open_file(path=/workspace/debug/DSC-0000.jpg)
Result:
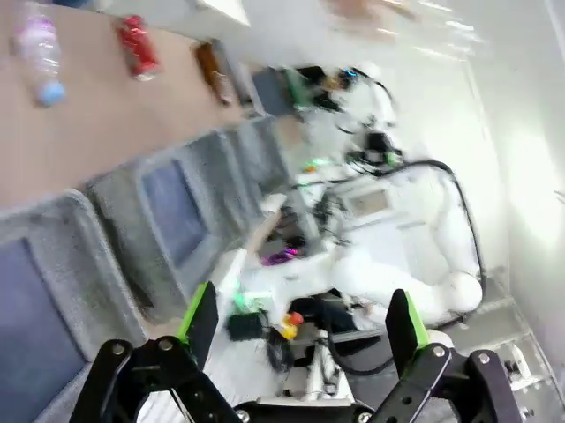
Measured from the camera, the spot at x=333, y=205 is 2.82m away.
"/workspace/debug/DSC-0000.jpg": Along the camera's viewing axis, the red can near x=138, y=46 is 0.50m out.
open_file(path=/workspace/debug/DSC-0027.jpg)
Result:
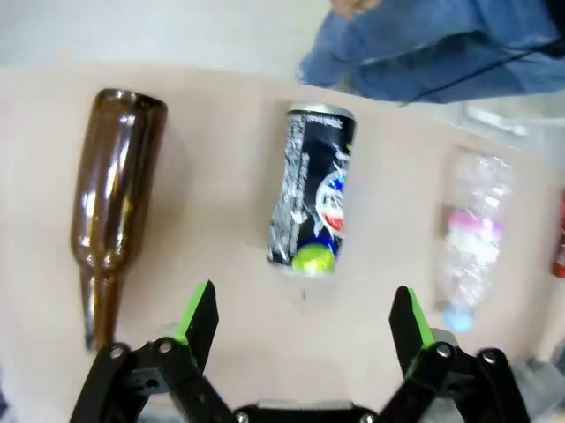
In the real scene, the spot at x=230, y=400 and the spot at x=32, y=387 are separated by 0.23m, point to point.
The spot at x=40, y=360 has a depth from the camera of 0.24m.
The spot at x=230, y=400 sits 0.28m from the camera.
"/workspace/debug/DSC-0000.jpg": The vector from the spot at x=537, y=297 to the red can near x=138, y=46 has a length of 3.67m.
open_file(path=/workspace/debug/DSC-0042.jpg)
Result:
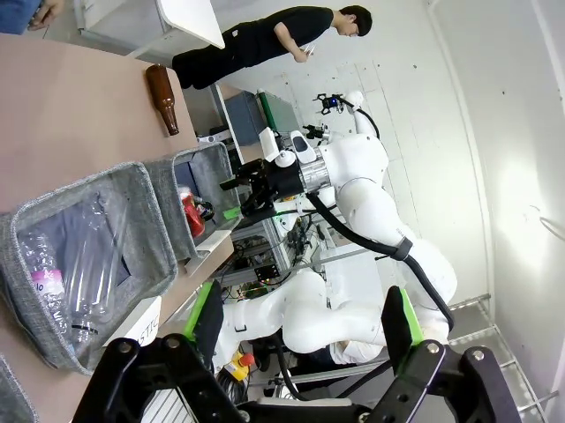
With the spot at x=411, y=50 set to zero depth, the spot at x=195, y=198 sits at -1.96m.
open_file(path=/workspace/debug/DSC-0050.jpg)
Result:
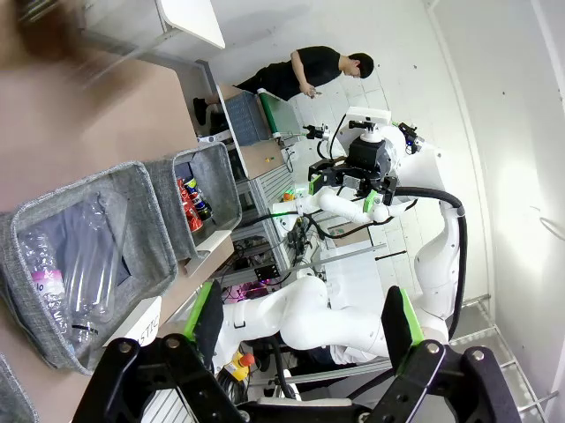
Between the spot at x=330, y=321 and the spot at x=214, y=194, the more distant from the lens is the spot at x=214, y=194.
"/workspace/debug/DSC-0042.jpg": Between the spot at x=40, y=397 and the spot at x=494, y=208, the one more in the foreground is the spot at x=40, y=397.
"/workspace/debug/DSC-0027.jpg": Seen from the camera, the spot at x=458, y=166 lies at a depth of 0.29m.
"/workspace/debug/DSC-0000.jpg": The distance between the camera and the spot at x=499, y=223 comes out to 3.17m.
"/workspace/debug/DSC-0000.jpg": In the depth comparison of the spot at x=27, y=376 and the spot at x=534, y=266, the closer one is the spot at x=27, y=376.
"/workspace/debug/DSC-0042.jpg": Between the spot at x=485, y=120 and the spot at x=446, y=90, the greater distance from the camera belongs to the spot at x=446, y=90.
